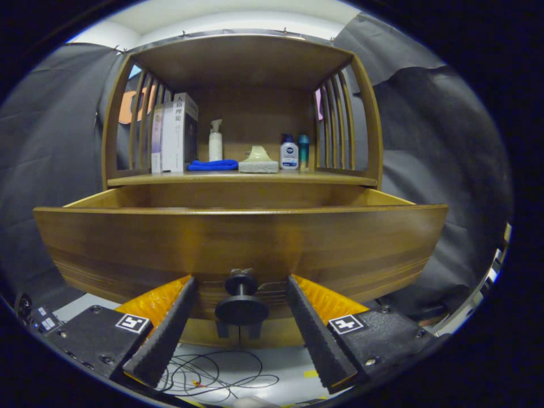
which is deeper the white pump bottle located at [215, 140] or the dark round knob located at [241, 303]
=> I'd go with the white pump bottle.
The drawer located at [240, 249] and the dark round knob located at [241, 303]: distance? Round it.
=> About 5 cm, straight-line.
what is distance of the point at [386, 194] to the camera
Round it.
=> It's roughly 26 cm from the lens.
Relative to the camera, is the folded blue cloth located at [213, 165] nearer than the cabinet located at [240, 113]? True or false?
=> true
